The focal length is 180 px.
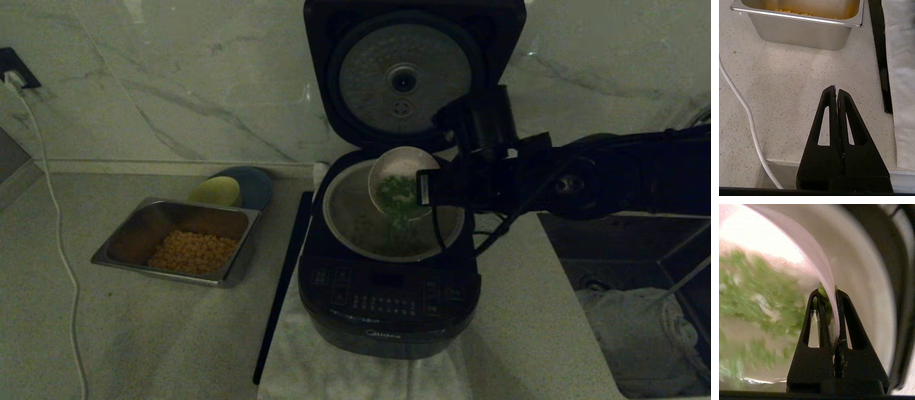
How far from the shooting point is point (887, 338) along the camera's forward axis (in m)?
0.290

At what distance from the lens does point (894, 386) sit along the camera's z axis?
0.926 ft

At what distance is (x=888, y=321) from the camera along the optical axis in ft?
0.952

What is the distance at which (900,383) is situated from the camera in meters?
0.282

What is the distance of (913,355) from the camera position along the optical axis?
286 mm

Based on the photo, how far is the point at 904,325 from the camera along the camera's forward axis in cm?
29.1

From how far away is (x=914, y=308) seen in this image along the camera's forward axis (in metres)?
0.293

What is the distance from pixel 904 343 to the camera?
28.9 cm
